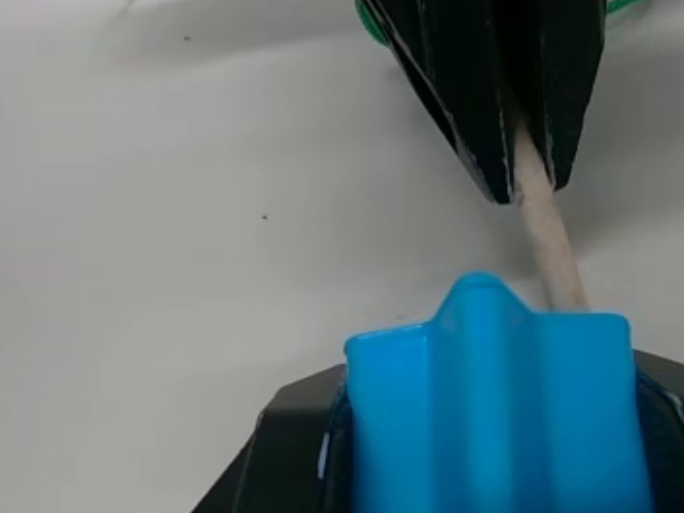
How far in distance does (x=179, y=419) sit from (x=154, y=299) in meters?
0.022

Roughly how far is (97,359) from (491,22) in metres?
0.075

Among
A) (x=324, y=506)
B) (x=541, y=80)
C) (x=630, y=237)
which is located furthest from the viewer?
(x=630, y=237)

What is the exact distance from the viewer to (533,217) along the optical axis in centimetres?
9.7

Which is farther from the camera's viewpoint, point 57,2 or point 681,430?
point 57,2

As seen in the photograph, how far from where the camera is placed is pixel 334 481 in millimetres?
69

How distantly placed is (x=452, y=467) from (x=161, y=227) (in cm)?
7.5

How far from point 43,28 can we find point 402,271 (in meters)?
0.097

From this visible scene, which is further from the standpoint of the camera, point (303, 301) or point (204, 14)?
point (204, 14)

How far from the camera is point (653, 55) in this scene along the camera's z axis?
13.3 cm

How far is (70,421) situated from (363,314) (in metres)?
0.046

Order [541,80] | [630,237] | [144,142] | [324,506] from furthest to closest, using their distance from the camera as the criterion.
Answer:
[144,142]
[630,237]
[541,80]
[324,506]

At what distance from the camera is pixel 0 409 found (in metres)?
0.116

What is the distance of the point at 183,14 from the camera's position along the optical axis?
0.526ft

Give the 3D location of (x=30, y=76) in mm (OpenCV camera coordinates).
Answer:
(-61, -35, 157)

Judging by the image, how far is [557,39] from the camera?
3.51 inches

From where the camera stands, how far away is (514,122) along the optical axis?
9.7 centimetres

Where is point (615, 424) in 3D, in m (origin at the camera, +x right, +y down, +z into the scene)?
(0.028, 0.017, 0.075)

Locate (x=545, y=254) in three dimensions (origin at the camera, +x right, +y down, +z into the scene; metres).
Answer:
(0.026, 0.000, 0.096)

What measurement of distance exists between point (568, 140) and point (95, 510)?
0.263ft

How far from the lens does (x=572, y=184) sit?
0.120m

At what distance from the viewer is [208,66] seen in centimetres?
15.1
